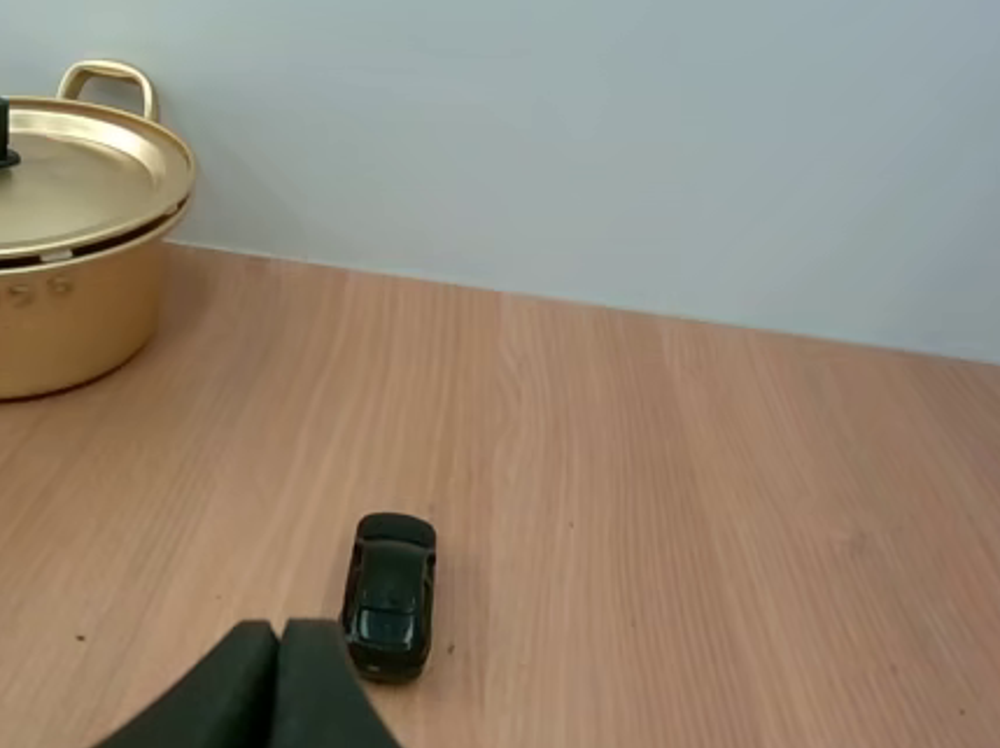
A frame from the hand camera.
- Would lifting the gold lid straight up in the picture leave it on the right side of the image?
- no
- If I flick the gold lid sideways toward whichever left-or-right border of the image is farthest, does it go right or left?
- right
